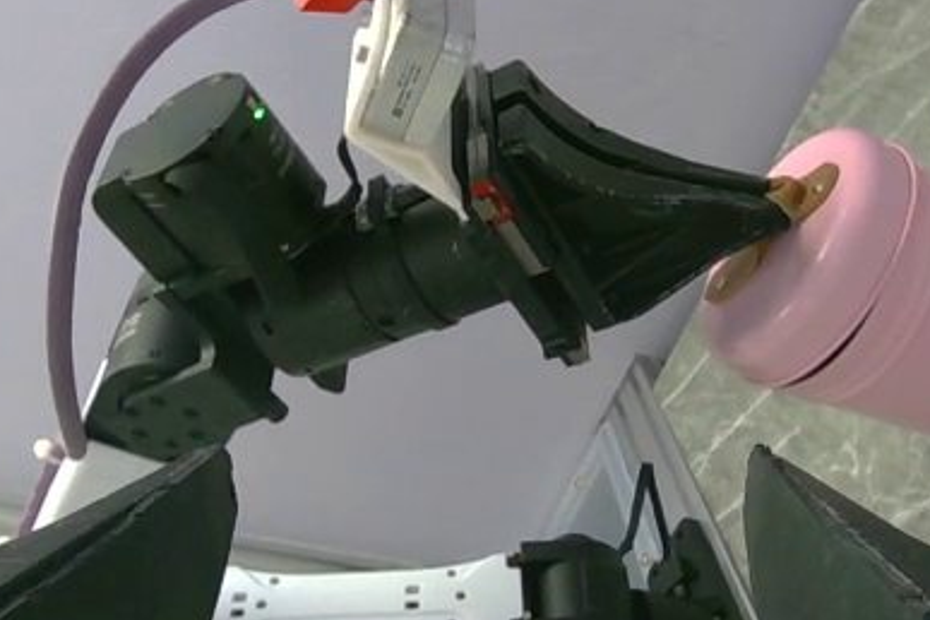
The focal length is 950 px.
The straight-line distance between the gripper tips and the pink lid located at <813, 291> is 223 millimetres.
